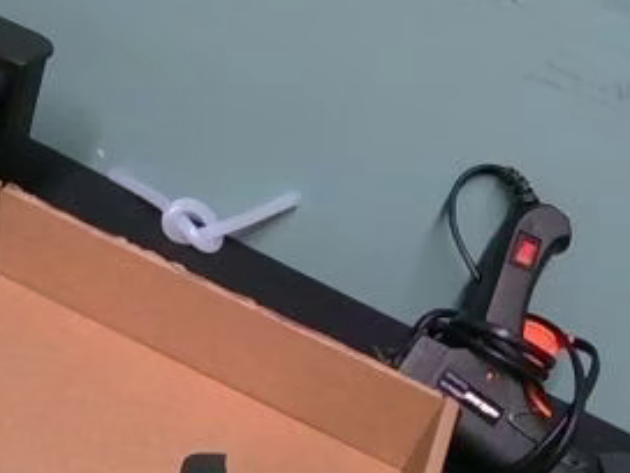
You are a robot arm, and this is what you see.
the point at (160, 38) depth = 0.436 meters
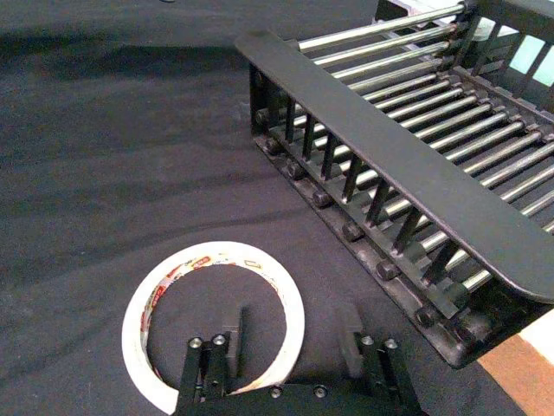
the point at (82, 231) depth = 0.222 meters
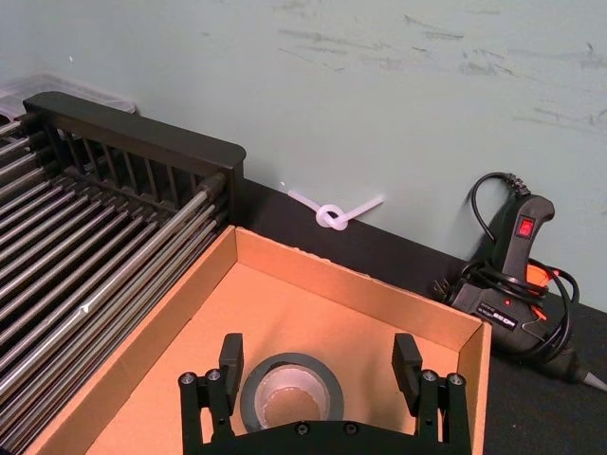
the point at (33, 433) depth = 0.181 meters
